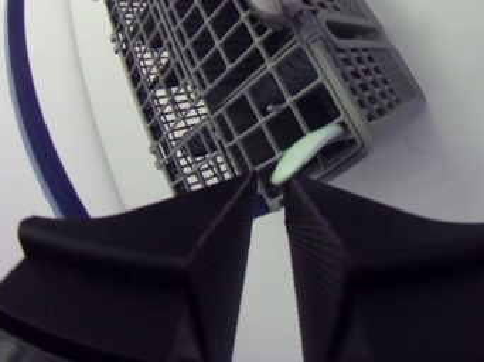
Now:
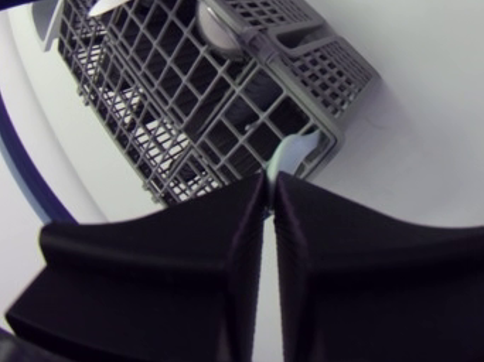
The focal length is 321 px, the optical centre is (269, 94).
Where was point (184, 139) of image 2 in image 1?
[202, 106]
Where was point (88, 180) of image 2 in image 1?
[105, 137]
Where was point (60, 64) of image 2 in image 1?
[105, 17]
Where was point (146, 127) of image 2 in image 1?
[169, 90]
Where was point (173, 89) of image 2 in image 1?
[204, 52]
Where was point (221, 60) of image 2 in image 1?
[260, 28]
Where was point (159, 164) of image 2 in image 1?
[171, 130]
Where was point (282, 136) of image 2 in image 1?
[305, 128]
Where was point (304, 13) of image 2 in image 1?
[361, 11]
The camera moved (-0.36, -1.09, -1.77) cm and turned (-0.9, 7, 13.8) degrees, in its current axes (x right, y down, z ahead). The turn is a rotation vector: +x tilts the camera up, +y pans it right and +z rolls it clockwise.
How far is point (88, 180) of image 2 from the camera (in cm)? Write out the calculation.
Match in image 1: (105, 137)
Lens distortion: too large to triangulate
Estimated depth ≈ 55.4 cm
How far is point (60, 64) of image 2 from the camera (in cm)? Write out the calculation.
Match in image 1: (105, 17)
Lens distortion: too large to triangulate
Estimated depth ≈ 49.2 cm
